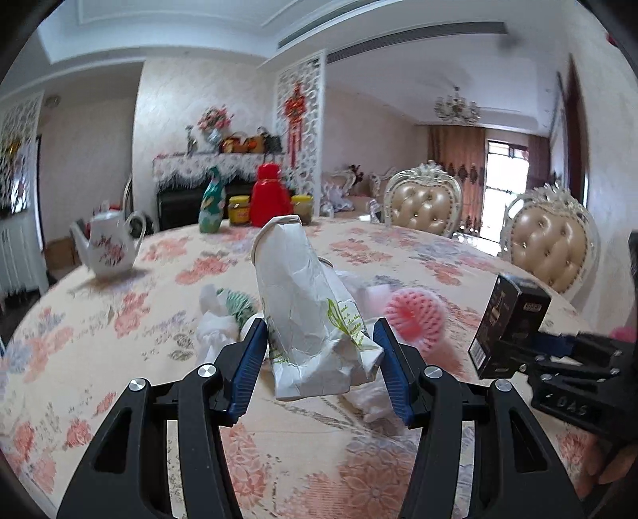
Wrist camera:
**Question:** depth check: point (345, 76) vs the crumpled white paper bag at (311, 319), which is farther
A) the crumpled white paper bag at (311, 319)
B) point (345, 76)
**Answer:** B)

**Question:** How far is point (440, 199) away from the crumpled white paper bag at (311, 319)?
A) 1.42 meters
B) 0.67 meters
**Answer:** A)

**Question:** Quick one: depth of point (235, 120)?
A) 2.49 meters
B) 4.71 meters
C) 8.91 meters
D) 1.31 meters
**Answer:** A)

